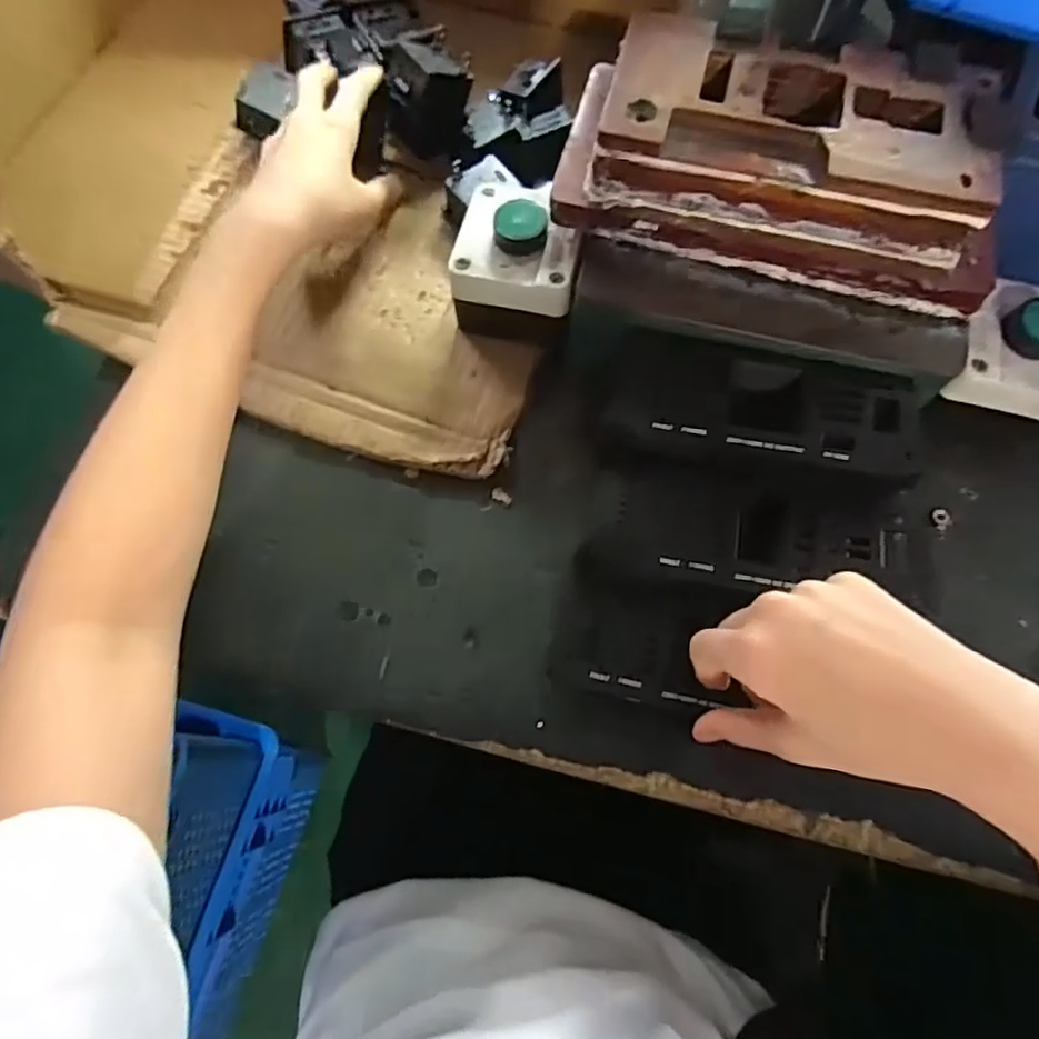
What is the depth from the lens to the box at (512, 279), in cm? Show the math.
Opposite edges: (514, 184), (514, 338)
Real size parallel to the image plane ≈ 8.7 cm
Size in the image = 338 − 184 = 154 px
Focal length ≈ 660 px
Depth = focal length × real size ÷ size in the image = 660 × 8.7 ÷ 154 = 37.3 cm
